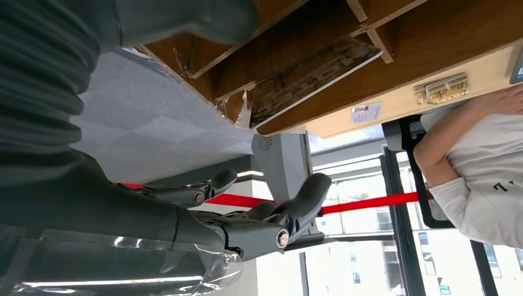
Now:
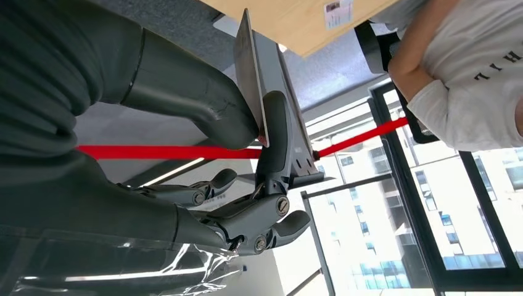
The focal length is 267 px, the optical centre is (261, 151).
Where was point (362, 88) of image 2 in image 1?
[376, 144]
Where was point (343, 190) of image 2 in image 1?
[341, 242]
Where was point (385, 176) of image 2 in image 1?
[387, 236]
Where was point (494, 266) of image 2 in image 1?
out of view
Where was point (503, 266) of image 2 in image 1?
out of view
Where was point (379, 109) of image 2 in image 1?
[390, 166]
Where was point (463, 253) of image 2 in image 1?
out of view
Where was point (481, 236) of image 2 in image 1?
out of view
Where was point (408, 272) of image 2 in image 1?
out of view
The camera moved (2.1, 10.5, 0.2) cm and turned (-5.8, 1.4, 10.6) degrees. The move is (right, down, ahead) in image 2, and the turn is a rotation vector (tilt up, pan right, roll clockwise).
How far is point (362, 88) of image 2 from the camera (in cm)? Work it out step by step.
Match in image 1: (376, 144)
Lens distortion: small
Without the rotation = (376, 144) rotated by (5.8, -1.4, -10.6) degrees = (364, 97)
Disparity in y = 97 − 88 = 9 px, too small to triangulate
Depth by eye ≈ 334.5 cm
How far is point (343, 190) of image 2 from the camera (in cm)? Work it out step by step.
Match in image 1: (341, 242)
Lens distortion: small
Without the rotation = (341, 242) rotated by (5.8, -1.4, -10.6) degrees = (344, 197)
Disparity in y = 197 − 190 = 7 px, too small to triangulate
Depth by eye ≈ 387.0 cm
